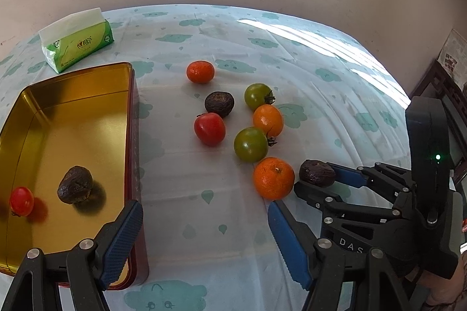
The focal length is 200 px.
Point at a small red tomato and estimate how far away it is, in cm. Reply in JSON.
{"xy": [209, 128], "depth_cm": 20.3}
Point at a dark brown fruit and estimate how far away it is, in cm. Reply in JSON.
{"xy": [316, 172], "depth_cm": 18.2}
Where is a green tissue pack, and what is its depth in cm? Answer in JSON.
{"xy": [74, 37], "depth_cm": 26.8}
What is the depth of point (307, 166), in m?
0.190
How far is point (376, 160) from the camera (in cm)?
22.8
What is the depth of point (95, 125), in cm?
22.4
